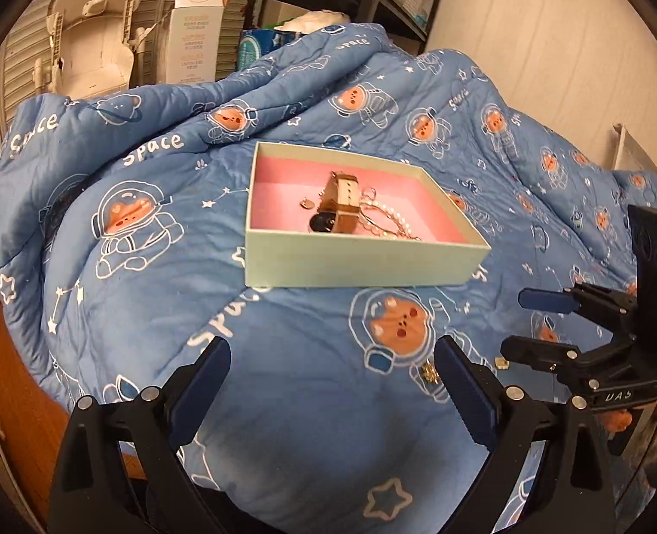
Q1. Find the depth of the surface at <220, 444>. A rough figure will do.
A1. 102 mm

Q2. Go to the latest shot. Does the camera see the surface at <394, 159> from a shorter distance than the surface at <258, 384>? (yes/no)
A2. no

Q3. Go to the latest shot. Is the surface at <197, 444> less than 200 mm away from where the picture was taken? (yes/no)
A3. yes

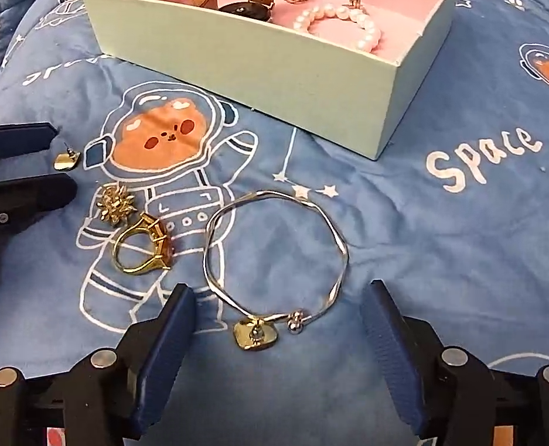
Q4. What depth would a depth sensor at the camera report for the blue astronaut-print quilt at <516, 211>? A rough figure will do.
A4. 130 mm

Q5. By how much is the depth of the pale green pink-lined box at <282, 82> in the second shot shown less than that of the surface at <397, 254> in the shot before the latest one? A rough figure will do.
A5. 38 mm

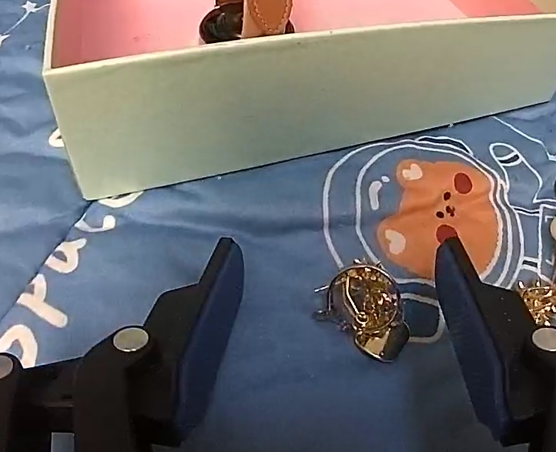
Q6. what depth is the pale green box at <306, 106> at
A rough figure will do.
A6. 136 mm

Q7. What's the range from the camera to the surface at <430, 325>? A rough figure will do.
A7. 126 mm

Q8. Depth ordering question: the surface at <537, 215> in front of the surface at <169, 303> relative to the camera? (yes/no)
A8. no

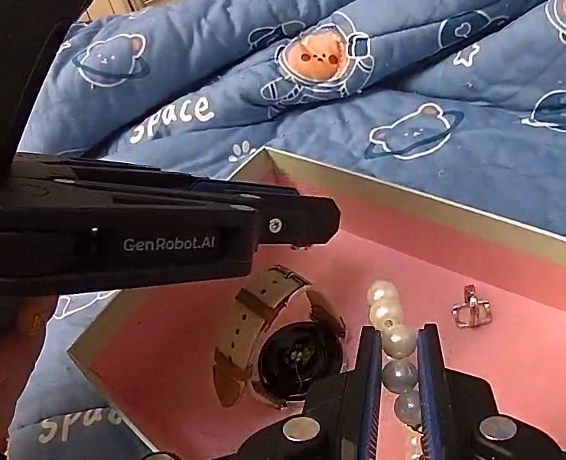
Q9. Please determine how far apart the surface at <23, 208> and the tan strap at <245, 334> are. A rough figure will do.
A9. 100 mm

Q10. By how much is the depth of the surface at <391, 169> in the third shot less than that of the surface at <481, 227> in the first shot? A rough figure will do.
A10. 172 mm

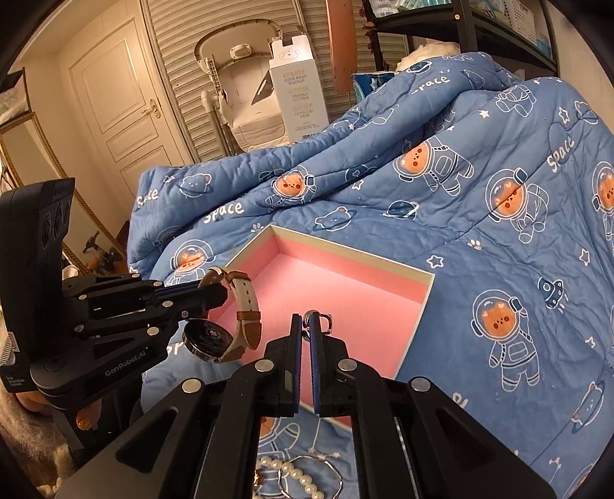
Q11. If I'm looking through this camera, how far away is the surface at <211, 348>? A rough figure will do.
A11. 138 mm

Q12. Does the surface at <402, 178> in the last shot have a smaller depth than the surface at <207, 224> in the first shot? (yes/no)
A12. no

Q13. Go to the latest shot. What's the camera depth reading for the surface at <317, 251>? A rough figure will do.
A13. 269 mm

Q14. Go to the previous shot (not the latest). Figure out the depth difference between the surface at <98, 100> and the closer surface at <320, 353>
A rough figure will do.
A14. 130 mm

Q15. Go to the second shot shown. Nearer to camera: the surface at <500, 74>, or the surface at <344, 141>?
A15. the surface at <344, 141>

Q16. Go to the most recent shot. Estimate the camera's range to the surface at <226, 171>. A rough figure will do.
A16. 350 mm

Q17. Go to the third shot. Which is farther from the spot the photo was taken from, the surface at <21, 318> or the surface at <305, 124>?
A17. the surface at <305, 124>

